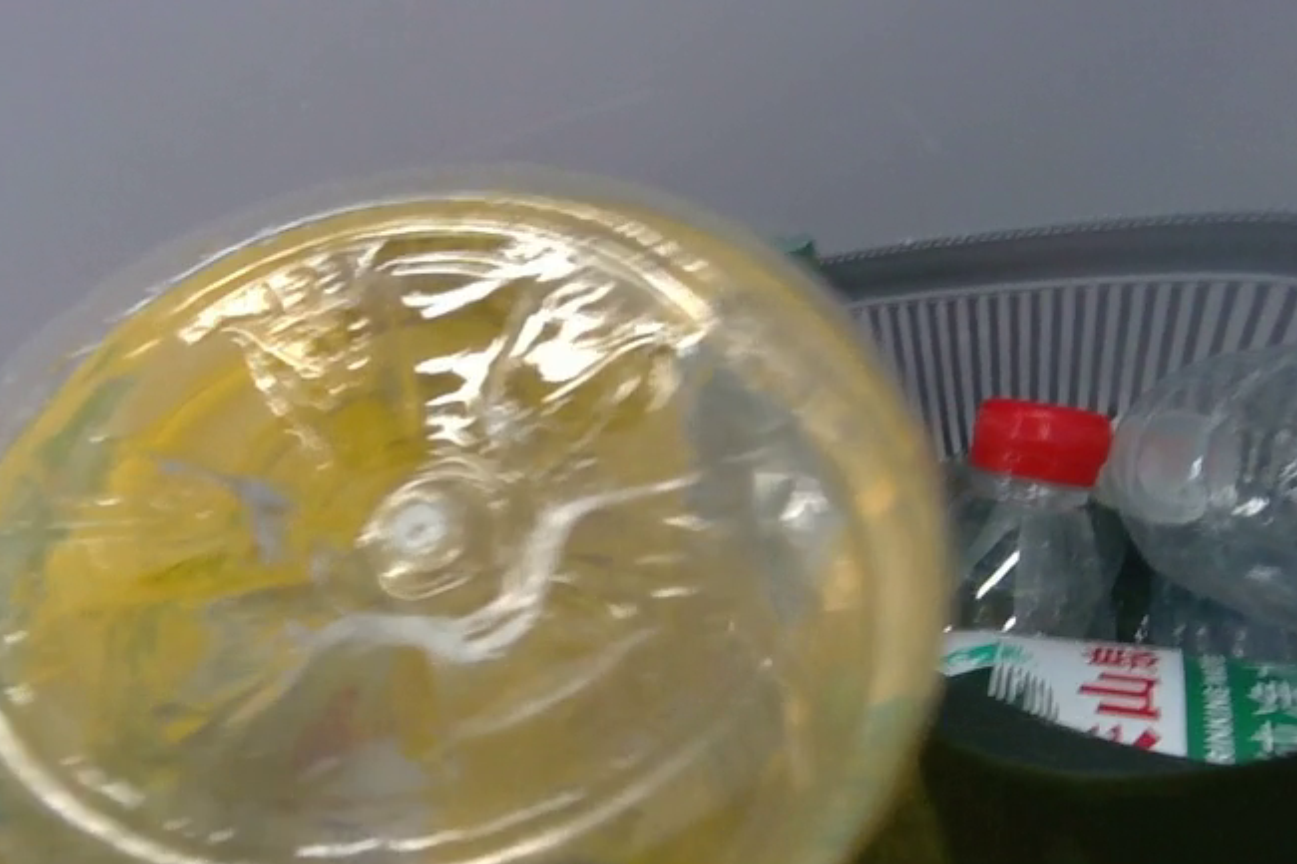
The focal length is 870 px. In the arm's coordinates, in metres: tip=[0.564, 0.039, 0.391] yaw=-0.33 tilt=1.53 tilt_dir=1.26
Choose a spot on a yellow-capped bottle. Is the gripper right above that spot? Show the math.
Yellow-capped bottle: at (404, 639)
Going straight down, the gripper lands at: (501, 586)
Gap right in the image ≈ 0.008 m (as if seen from straight overhead; perspective puts the point's pixel left of the landing spot)
Gap up in the image ≈ -0.029 m
Image right, in the arm's axes = (cos(yaw), sin(yaw)) = (cos(-0.33), sin(-0.33)) = (0.946, -0.324)
Image up, in the arm's axes = (-sin(yaw), cos(yaw)) = (0.324, 0.946)
Move = gap right × image right + gap up × image up = 0.008 × (0.946, -0.324) + (-0.029) × (0.324, 0.946) = (-0.002, -0.030) m
Goal = tip + move = (0.564, 0.039) + (-0.002, -0.030) = (0.562, 0.009) m
Distance to move = √((-0.002)² + (-0.030)²) = 0.030 m
Lined up (within 0.02 m)? 0.030 ≥ 0.02, so no
